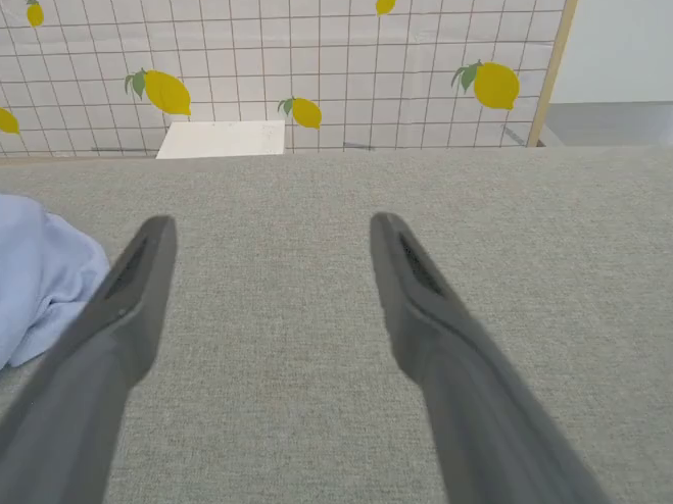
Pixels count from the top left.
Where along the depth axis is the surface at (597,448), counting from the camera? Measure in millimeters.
235 mm.
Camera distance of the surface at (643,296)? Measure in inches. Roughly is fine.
12 in.
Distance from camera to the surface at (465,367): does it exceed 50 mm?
Yes.
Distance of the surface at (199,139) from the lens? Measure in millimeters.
871 mm.
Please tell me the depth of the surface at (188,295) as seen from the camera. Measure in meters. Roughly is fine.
0.29 m.
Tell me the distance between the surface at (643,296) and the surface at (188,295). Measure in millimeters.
253 mm.
